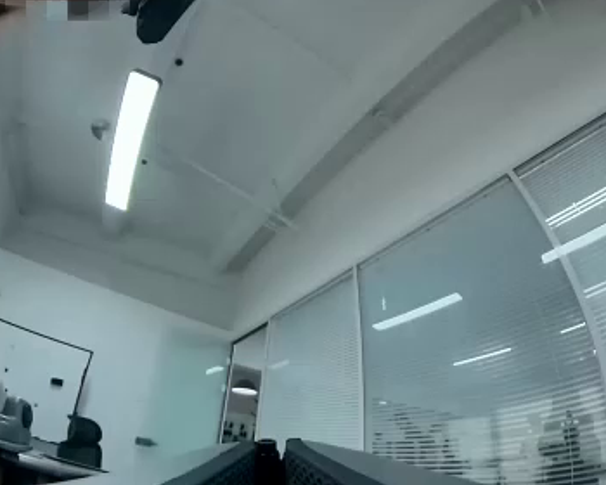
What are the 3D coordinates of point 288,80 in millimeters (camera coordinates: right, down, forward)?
(-93, -1232, 1924)

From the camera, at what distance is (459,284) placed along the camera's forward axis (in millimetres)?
1146

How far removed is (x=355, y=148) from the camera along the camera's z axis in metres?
2.42

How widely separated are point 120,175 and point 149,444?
7.817 ft

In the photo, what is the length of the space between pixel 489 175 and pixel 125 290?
3.32 m

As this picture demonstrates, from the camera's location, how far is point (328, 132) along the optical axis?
2.10 m

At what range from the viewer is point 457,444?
2.473 feet

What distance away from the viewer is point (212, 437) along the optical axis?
6.900 ft

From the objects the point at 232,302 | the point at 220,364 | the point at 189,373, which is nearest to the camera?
the point at 189,373

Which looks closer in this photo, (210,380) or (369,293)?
(369,293)

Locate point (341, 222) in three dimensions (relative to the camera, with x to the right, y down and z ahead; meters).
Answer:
(0.319, -0.168, 2.186)

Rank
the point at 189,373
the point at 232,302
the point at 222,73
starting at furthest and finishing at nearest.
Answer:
1. the point at 232,302
2. the point at 189,373
3. the point at 222,73

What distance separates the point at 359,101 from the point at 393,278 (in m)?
1.33

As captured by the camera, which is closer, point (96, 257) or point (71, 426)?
point (71, 426)

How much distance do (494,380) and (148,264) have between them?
3.34m

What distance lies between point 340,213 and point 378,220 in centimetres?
48.0

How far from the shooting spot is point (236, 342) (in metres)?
2.85

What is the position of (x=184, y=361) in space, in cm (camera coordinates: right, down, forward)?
(-127.9, 122.9, 241.6)

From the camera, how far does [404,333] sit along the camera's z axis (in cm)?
124.8

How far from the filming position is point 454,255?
1248 mm

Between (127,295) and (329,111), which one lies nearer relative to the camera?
(329,111)

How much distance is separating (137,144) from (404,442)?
7.515ft

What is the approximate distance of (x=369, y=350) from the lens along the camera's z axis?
1356mm
